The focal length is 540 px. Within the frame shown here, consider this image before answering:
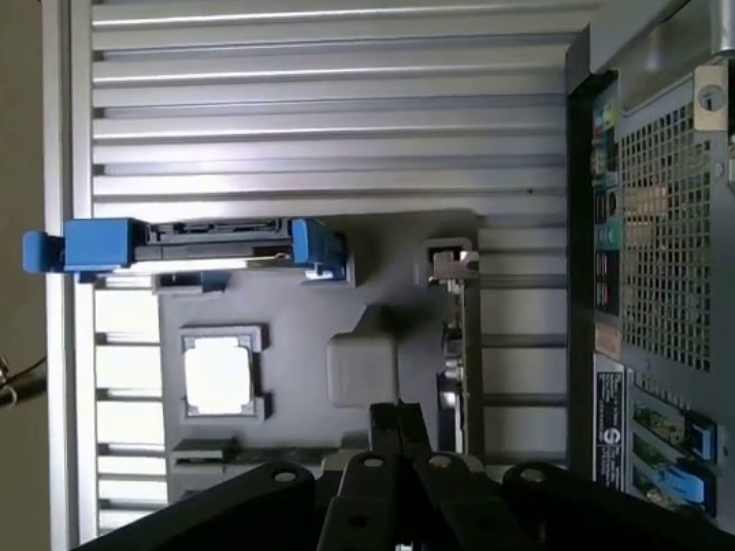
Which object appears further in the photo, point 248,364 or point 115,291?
point 115,291

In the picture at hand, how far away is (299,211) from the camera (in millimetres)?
364

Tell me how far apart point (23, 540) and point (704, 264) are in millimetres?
1538

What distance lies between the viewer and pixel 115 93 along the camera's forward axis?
0.371 meters

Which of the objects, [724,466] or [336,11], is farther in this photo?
[336,11]

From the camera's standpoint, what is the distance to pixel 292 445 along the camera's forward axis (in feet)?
1.182

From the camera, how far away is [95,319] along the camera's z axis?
37.8cm

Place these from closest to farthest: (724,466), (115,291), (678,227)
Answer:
(724,466) → (678,227) → (115,291)

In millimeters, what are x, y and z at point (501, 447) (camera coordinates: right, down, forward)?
(88, 114, 358)

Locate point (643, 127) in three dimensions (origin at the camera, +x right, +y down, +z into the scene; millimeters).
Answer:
(138, -74, 269)

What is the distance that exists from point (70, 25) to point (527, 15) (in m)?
0.320

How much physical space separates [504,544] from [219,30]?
375 millimetres

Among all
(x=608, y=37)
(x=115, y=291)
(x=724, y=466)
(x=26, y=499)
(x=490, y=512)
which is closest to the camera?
(x=490, y=512)

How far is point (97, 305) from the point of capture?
37.6 cm

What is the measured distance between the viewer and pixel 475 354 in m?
0.353

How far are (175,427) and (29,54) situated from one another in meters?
1.245

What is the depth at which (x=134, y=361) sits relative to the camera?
14.72 inches

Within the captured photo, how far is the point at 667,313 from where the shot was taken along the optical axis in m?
0.247

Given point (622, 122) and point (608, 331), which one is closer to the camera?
point (622, 122)

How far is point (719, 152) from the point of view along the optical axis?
20.4cm

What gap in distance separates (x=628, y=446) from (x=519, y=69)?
0.815 feet

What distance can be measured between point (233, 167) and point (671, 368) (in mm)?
284

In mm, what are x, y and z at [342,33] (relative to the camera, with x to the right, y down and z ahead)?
(-17, -164, 360)
